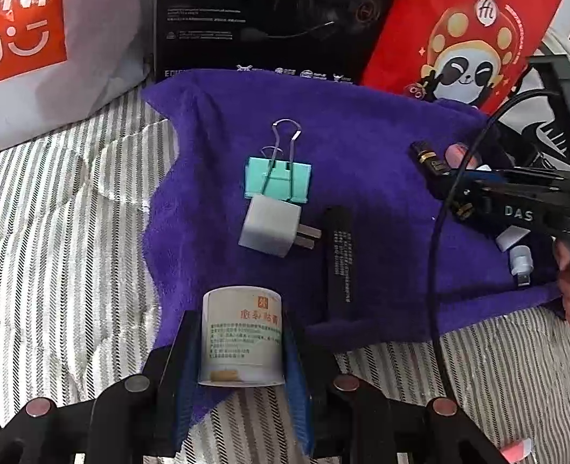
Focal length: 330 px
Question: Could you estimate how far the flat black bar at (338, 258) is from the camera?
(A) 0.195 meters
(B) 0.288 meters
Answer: (A) 0.195 meters

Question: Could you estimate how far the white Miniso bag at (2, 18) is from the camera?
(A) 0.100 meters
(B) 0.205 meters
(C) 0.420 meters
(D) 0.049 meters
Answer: (A) 0.100 meters

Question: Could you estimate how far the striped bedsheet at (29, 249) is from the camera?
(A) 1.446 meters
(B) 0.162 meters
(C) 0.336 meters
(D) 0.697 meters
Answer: (B) 0.162 meters

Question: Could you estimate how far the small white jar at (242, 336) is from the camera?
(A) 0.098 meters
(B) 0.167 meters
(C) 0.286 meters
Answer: (A) 0.098 meters

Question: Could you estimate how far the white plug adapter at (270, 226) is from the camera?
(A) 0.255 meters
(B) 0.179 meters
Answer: (B) 0.179 meters

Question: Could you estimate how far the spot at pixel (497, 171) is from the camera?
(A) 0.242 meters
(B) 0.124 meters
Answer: (A) 0.242 meters

